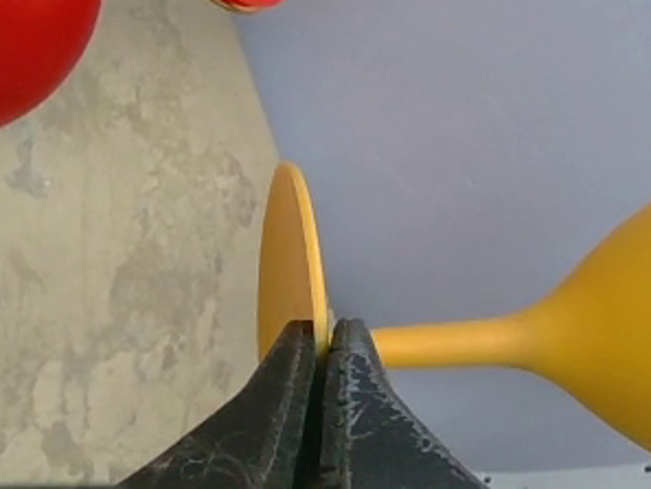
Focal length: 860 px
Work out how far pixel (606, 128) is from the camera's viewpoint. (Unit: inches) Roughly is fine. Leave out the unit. 31
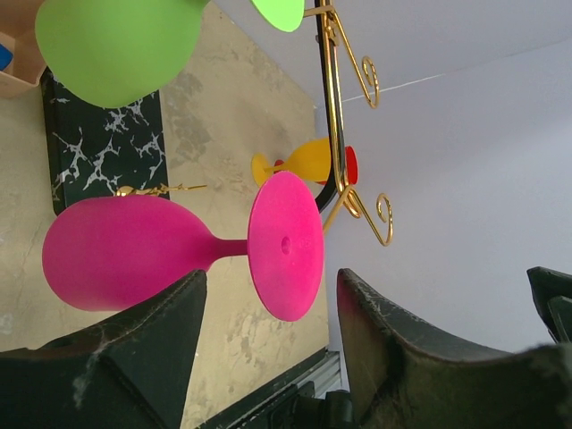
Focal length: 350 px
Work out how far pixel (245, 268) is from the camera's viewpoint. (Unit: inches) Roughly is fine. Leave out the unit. 25
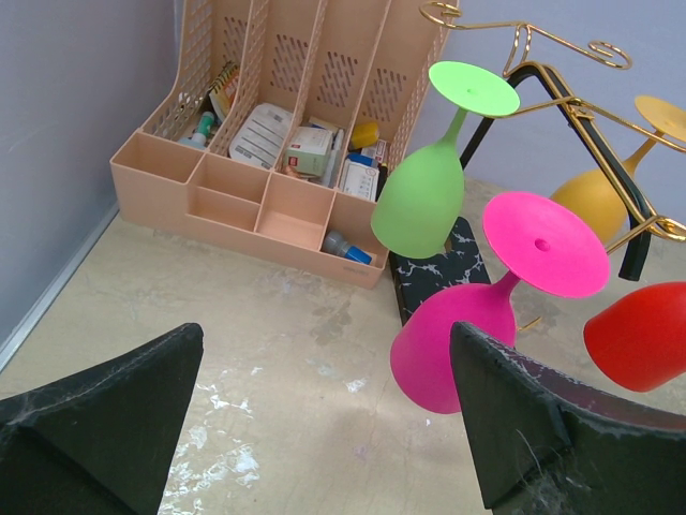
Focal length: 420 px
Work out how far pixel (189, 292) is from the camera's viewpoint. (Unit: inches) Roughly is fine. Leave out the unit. 18
